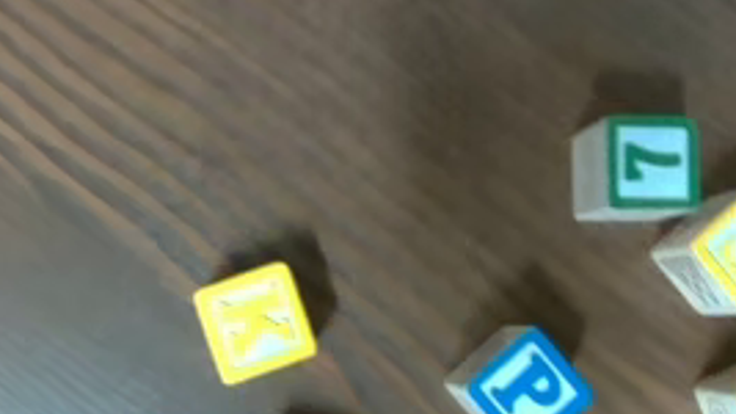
**Question:** the camera and the surface at (560, 120) more than 41 centimetres apart? Write 1 for yes and 0 for no.
**Answer:** 0

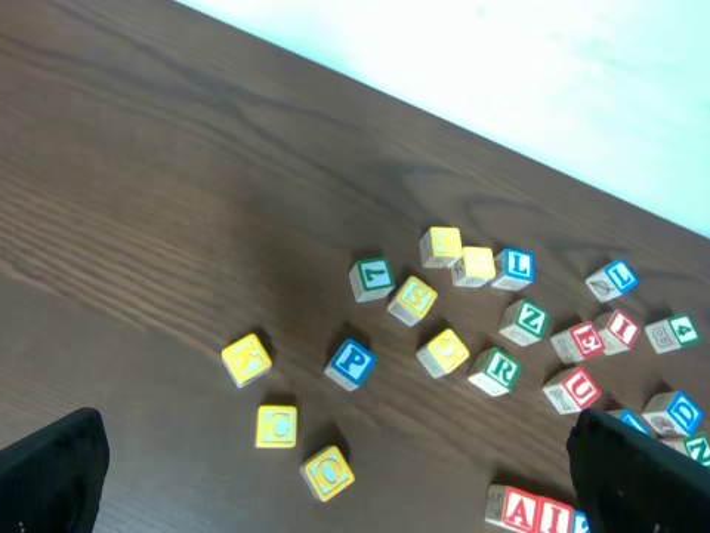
**Question:** the camera and the surface at (521, 46) more than 19 centimetres apart? Write 1 for yes and 0 for no.
**Answer:** 1

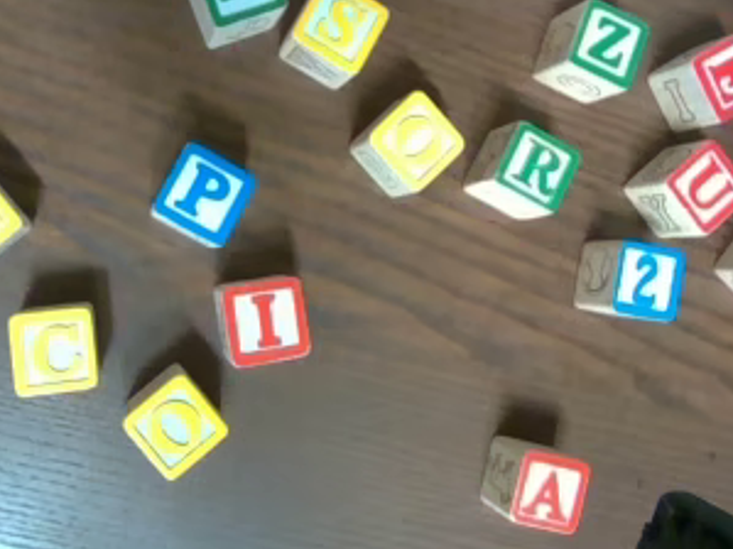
**Question:** the camera and the surface at (528, 138) more than 20 centimetres apart? Write 1 for yes and 0 for no.
**Answer:** 1

